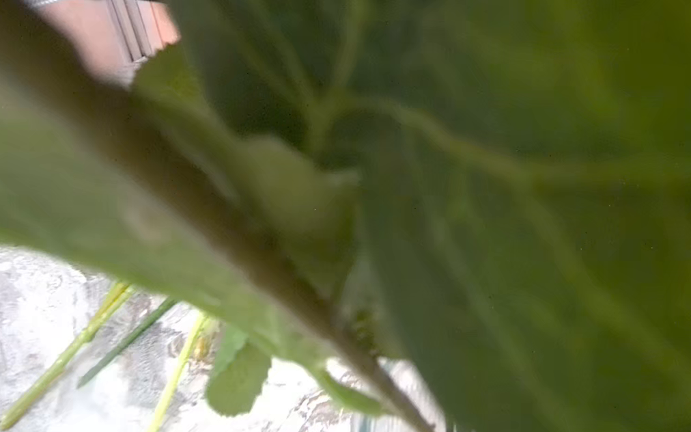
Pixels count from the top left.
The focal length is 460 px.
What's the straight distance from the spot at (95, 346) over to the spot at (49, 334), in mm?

44

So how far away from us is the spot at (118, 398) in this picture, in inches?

13.8

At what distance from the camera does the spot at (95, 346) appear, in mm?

385

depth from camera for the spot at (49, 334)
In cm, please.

39.8

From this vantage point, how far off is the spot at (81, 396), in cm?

35.4

